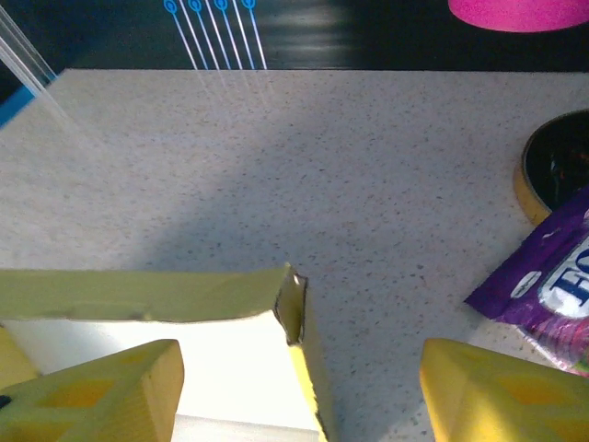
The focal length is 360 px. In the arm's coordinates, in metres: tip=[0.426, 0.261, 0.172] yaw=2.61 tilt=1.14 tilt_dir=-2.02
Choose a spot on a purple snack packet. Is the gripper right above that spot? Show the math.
Purple snack packet: at (537, 292)
Where the gripper would land: below the image
Error right in the image: about 0.123 m
Error up in the image: about 0.072 m
Image right, in the arm's axes = (cos(yaw), sin(yaw)) = (cos(2.61), sin(2.61)) = (-0.862, 0.507)
Image up, in the arm's axes = (-sin(yaw), cos(yaw)) = (-0.507, -0.862)
Move = error right * image right + error up * image up = 0.123 * (-0.862, 0.507) + 0.072 * (-0.507, -0.862) = (-0.143, 0.000) m
Goal = tip + move = (0.426, 0.261) + (-0.143, 0.000) = (0.283, 0.261) m
Distance to move = sqrt((-0.143)^2 + 0.000^2) = 0.143 m
Lined up (within 0.02 m)? 0.143 >= 0.02, so no
